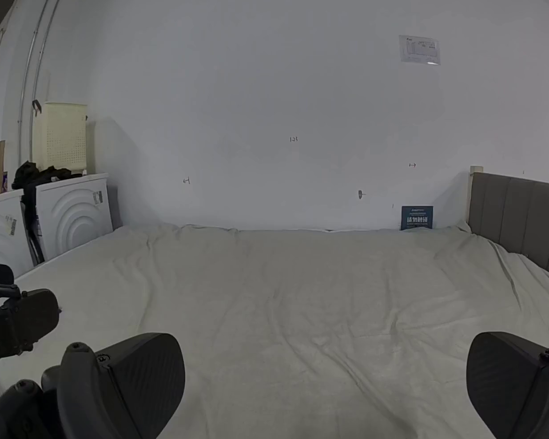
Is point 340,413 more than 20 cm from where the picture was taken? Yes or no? yes
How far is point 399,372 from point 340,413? ~13.0 cm
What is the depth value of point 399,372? ~34.3 cm
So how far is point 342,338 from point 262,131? ~107.9 cm
